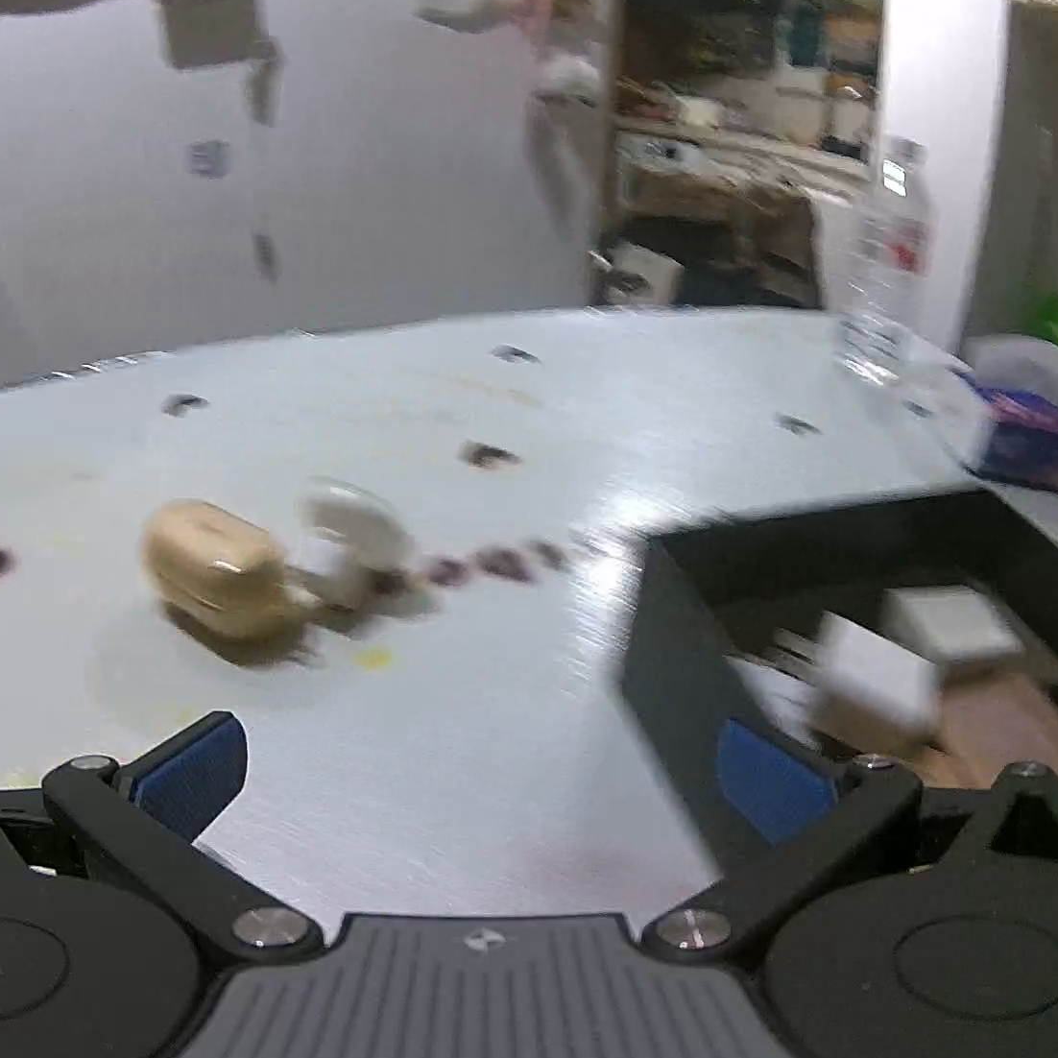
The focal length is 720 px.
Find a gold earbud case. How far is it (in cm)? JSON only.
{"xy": [221, 572], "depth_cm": 26.0}
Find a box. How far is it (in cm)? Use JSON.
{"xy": [686, 620], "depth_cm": 20.2}
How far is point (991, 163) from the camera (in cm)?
122.5
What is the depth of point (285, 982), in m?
0.05
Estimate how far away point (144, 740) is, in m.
0.23
